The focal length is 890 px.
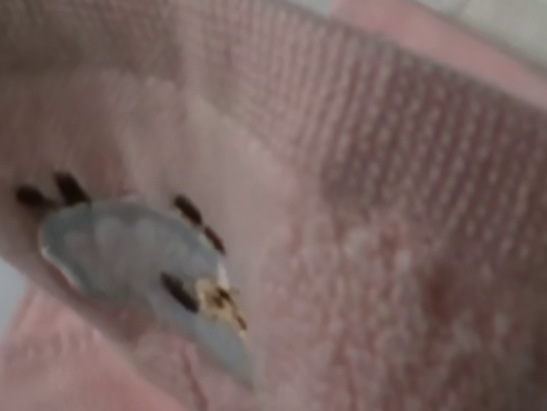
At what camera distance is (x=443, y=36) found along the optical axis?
217mm

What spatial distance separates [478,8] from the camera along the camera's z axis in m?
0.220

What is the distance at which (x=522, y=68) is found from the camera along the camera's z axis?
20.7 cm

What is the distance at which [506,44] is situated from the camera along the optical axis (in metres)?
0.215
